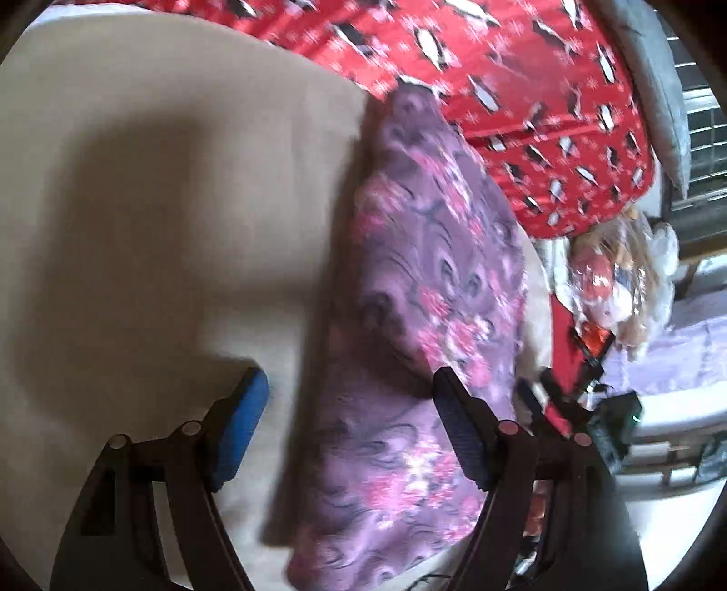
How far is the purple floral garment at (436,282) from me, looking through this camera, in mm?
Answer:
roughly 130 mm
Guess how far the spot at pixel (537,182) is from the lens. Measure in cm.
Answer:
roughly 32 cm
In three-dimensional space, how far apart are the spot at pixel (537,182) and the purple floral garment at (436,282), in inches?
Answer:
roughly 13 in
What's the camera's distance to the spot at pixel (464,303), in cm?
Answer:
roughly 14 cm
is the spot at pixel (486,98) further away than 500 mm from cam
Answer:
no
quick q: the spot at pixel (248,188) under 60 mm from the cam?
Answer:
no
